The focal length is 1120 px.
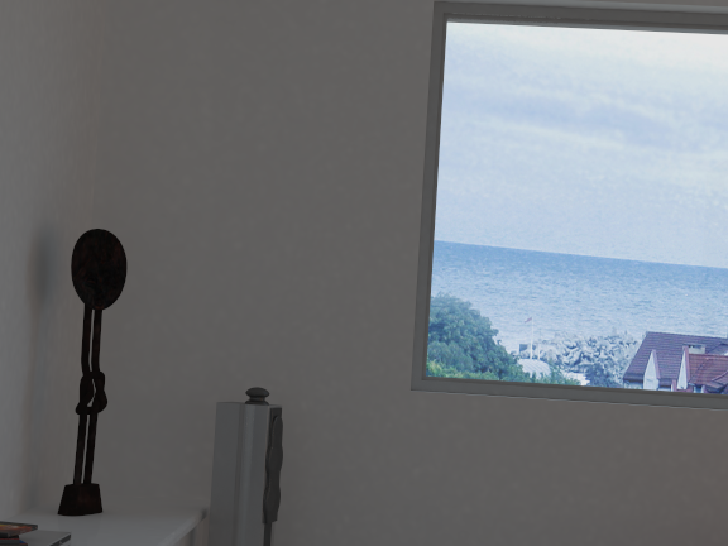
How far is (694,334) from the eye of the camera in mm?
5168

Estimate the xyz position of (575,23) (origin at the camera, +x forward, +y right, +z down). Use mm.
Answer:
(5279, 970, -1143)

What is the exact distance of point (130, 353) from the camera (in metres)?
5.07

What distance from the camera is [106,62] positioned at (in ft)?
17.0

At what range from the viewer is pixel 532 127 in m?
5.26

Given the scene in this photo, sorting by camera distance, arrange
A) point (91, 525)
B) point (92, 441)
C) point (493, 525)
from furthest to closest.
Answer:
point (493, 525), point (92, 441), point (91, 525)

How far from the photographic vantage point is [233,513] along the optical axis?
4572mm

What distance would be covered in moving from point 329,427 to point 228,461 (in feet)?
1.95

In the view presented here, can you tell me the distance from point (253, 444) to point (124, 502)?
0.66 metres

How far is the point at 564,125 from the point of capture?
5.26 m

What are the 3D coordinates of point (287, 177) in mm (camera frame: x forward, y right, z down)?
(5126, -349, -432)

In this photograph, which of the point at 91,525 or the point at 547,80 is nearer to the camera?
the point at 91,525

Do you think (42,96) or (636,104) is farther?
(636,104)

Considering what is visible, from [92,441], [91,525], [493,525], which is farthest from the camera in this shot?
[493,525]

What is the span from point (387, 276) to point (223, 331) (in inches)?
31.0

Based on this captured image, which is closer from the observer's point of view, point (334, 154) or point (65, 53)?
point (65, 53)

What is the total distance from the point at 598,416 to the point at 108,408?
2.21 metres

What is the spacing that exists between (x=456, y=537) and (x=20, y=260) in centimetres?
226

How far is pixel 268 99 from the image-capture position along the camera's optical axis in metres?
5.16

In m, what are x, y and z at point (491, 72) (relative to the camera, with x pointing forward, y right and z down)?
(5.28, 0.58, -0.92)

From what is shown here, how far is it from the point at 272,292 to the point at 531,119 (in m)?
1.44

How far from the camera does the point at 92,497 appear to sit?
435cm

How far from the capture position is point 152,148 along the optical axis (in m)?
5.14
